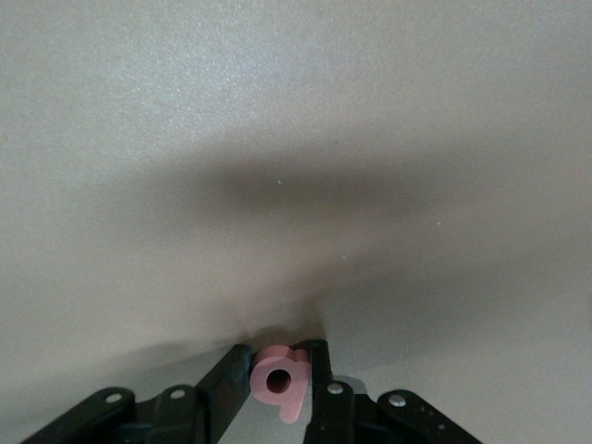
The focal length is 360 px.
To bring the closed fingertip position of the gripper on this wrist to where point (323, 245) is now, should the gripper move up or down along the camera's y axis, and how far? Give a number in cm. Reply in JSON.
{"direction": "up", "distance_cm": 5.4}

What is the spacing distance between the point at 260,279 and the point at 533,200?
117 mm

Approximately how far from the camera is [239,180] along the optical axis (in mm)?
135

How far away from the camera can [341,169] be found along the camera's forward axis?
137mm

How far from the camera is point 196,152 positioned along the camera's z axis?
5.14 inches

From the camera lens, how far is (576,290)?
0.159 m

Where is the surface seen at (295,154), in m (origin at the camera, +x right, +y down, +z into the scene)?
(-0.001, -0.027, 0.134)

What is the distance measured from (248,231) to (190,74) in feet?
0.197

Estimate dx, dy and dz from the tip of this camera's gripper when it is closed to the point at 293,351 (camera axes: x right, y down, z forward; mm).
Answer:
(8, -9, -12)

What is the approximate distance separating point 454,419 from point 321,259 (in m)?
0.107

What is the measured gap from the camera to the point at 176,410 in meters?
0.104

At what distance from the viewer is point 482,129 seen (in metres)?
0.138

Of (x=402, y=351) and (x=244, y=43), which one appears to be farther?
(x=402, y=351)

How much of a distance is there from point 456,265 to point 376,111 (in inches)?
2.88

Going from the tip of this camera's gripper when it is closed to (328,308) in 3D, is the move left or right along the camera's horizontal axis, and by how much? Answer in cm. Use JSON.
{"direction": "right", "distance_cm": 2.3}

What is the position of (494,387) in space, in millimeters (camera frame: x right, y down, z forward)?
(93, 77, 169)

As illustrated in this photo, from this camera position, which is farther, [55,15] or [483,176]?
[483,176]

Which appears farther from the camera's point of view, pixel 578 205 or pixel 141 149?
pixel 578 205

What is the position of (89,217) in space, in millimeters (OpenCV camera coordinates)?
(-78, -3, 133)

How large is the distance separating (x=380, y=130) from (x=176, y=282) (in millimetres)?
99

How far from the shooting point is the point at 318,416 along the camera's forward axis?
0.322 ft

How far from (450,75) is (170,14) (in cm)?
10.1

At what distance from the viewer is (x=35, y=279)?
0.137 meters

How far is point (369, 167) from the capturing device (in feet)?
0.452

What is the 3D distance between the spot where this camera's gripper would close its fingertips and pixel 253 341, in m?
0.020
